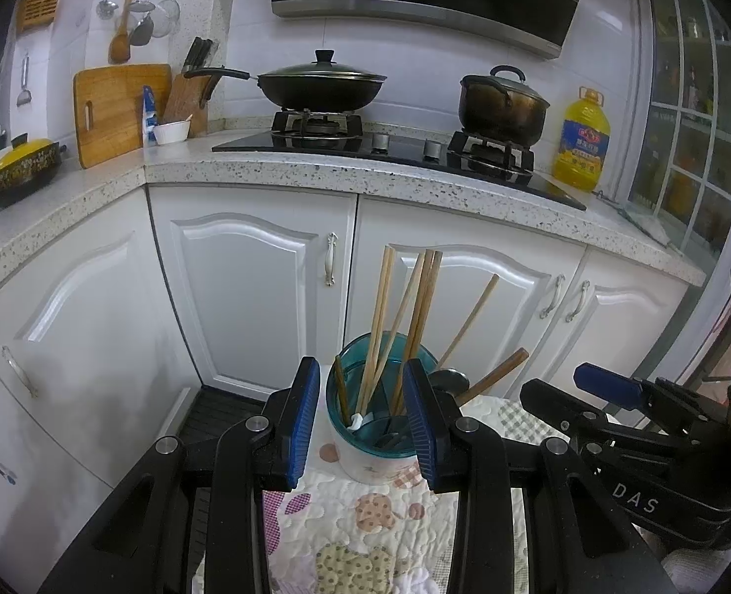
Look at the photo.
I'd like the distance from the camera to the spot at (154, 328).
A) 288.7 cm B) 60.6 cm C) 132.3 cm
B
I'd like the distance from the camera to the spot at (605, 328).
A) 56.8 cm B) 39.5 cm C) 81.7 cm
A
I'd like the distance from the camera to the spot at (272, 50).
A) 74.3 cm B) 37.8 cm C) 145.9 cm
A
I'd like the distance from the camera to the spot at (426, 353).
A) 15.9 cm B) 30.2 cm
B
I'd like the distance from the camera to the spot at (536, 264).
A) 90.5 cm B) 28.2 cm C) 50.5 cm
C
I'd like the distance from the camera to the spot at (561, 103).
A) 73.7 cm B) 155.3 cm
A
